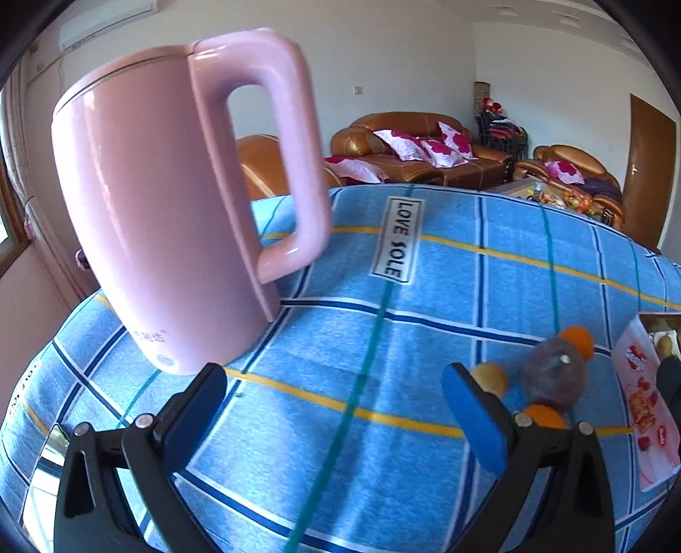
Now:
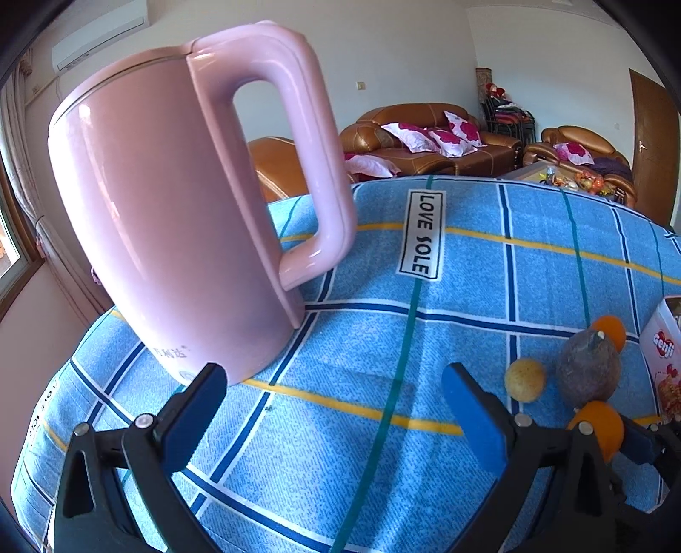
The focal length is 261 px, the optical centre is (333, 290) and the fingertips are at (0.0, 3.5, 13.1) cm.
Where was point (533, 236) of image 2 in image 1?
[508, 247]
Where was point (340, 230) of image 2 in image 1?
[317, 230]
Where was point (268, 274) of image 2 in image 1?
[247, 268]
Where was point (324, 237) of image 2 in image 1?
[301, 236]
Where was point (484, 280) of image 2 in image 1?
[454, 286]
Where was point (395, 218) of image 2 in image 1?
[373, 222]
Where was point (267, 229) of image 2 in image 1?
[248, 226]
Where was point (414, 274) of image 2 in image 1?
[386, 276]
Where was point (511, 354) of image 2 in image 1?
[476, 358]
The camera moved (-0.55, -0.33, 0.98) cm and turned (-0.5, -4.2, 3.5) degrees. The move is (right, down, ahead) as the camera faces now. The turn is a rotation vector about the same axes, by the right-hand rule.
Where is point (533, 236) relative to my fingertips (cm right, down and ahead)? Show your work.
Match in image 1: (508, 247)
Lens distortion: too large to triangulate
Depth by eye ≈ 17.6 cm
Right of the camera ≈ 17.7 cm
Down from the camera ≈ -4.8 cm
From the fingertips = (right, down, depth) - fingertips = (17.7, -4.8, 17.6) - (0.0, 3.5, 13.1) = (17.7, -8.3, 4.5) cm
Between the fingers? no
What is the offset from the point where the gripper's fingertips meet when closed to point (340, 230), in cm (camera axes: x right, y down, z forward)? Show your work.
Match in image 1: (317, 230)
Lens distortion: small
With the camera's turn undone = (317, 230) rotated by (0.5, 4.2, -3.5) degrees = (332, 228)
Shift in x = 332 - 340 = -8 px, too small to triangulate
Depth by eye ≈ 14.7 cm
Right of the camera = (x - centre x) * depth / focal length = (340 - 333) * 14.7 / 261 = 0.4 cm
Down from the camera = (y - centre y) * depth / focal length = (230 - 290) * 14.7 / 261 = -3.4 cm
From the fingertips = (right, down, depth) - fingertips = (0.4, -3.4, 14.7) - (0.0, 3.5, 13.1) = (0.4, -6.9, 1.6) cm
Between the fingers? no
